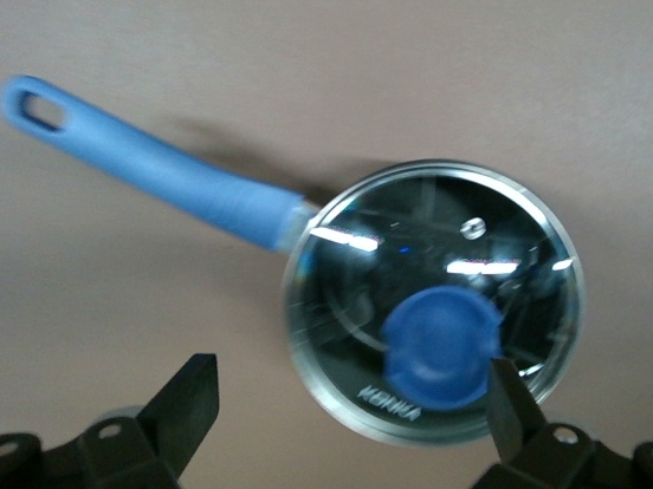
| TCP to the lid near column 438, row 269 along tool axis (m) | 0.123 |
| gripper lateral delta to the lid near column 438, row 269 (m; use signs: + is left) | -0.045 |
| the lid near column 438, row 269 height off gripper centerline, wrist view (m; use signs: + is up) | +0.015 |
